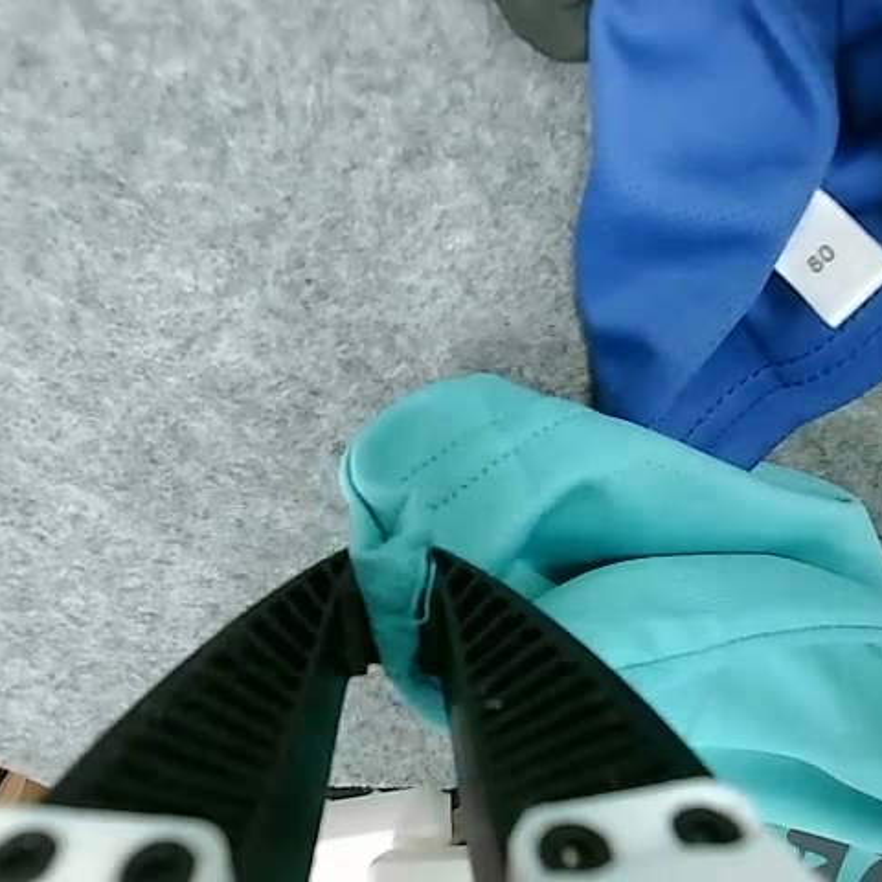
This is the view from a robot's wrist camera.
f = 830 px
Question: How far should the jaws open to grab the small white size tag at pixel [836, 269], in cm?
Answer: It measures about 1.6 cm.

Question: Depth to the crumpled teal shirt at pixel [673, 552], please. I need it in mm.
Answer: 161 mm from the camera.

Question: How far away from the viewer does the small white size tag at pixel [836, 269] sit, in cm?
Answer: Depth: 13.8 cm.

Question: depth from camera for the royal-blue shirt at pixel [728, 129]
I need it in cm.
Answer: 13.4 cm from the camera.

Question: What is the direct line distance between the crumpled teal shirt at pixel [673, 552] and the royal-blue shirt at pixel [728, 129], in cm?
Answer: Approximately 7.6 cm.

